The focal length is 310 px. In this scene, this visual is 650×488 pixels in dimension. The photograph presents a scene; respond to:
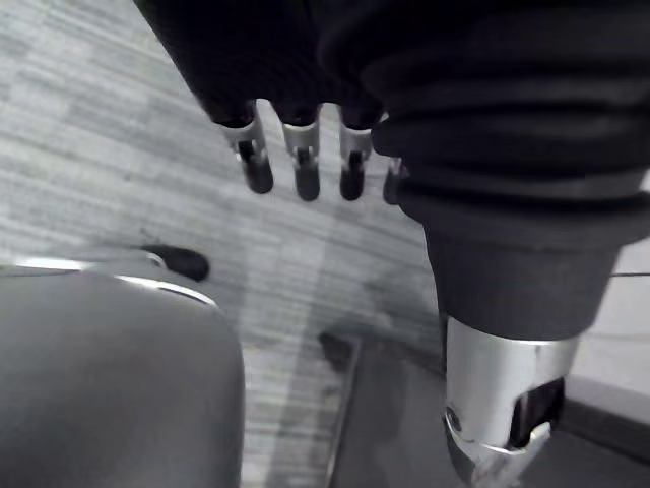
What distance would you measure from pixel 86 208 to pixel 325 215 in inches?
16.08

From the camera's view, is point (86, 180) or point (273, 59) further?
point (86, 180)

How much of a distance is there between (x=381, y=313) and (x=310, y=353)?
0.182 metres

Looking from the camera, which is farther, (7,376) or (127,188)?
(127,188)

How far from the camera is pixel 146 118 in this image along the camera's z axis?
0.529 m

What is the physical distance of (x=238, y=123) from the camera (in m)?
0.131

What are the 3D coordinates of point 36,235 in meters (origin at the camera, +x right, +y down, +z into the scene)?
(-0.452, -0.029, 0.465)

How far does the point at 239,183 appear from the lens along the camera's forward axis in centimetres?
58.4

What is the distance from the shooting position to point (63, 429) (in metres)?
0.094

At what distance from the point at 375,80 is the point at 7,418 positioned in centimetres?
13.4

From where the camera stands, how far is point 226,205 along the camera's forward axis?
573mm

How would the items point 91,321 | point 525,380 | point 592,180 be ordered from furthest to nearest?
point 91,321
point 525,380
point 592,180

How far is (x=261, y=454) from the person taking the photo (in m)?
0.575

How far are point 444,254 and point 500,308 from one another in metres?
0.015

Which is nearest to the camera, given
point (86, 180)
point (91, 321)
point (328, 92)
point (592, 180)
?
point (592, 180)

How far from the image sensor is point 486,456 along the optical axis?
91 mm

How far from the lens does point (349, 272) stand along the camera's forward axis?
66.5cm

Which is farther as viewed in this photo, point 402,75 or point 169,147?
point 169,147

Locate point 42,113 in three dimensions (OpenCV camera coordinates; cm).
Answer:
(-45.3, -21.9, 47.4)

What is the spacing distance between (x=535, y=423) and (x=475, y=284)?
5.0 cm

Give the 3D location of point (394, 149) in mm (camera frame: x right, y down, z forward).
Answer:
(13, -23, 67)

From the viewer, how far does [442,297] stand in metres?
0.075

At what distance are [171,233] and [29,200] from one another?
0.647ft
